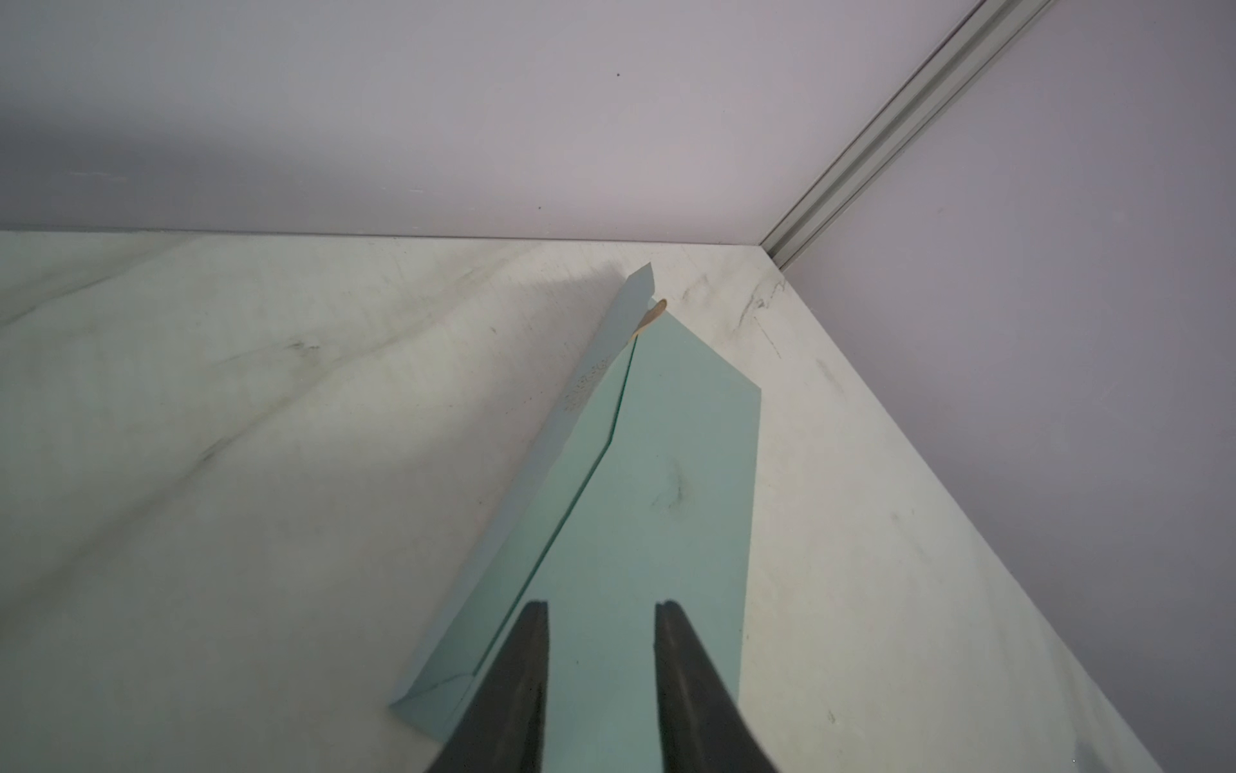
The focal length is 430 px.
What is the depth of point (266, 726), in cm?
9.9
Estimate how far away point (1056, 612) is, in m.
0.36
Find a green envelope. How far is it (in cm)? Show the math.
Position in the image: (620, 529)
Edges: (512, 485), (743, 615)
Size in pixels = sqrt((743 - 512)^2 + (615 - 485)^2) = 265 px
Actual size ≈ 11.0 cm
Distance = focal length * actual size / size in pixels = 430 * 11.0 / 265 = 17.8 cm
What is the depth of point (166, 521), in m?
0.11
